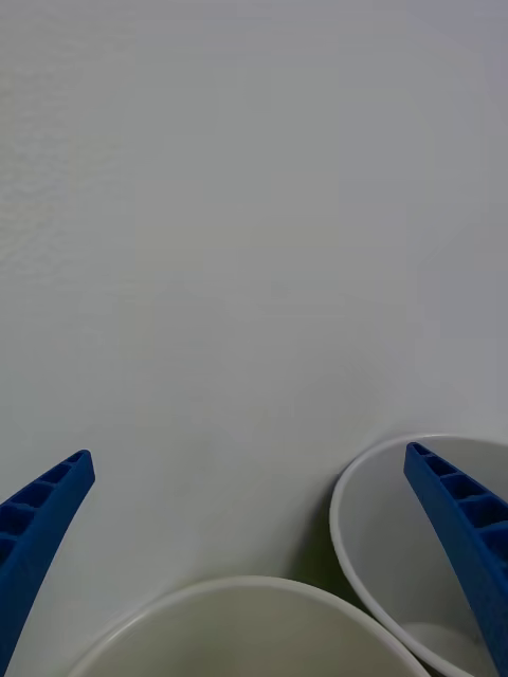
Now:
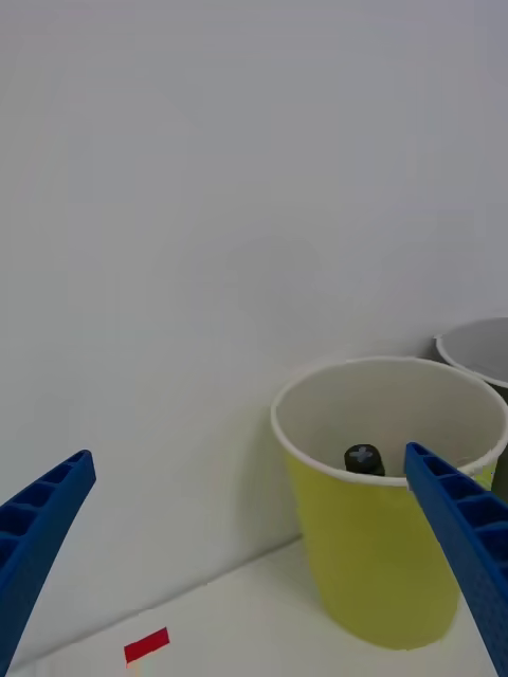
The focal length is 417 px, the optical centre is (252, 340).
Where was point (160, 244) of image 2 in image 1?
out of view
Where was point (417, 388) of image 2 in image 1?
[306, 635]
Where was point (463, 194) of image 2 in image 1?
[359, 268]
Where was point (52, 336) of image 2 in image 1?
out of view
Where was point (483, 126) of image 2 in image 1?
[384, 158]
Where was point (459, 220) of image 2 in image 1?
[356, 310]
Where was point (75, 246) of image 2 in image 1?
out of view
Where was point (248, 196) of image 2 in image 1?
out of view
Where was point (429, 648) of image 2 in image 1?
out of view
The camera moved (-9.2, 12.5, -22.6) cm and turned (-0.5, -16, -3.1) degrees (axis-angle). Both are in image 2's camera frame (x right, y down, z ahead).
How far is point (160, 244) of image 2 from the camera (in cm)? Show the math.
In image 1: out of view, so can't triangulate
Depth by eye ~ 36.9 cm
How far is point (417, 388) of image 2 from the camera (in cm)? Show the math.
In image 1: (306, 635)
Lens distortion: small
Without the rotation = (306, 635) rotated by (0.5, 16, 3.1) degrees = (414, 657)
Shift in y = 657 - 388 = 269 px
Pixels from centre = 657 - 340 = 317 px
Depth = (focal length * move down - pixels from centre * move ahead) / shift = (417 * 12.5 - 317 * (-22.6)) / 269 = (5212.5 - (-7164.2)) / 269 = 12376.7 / 269 = 46.0 cm
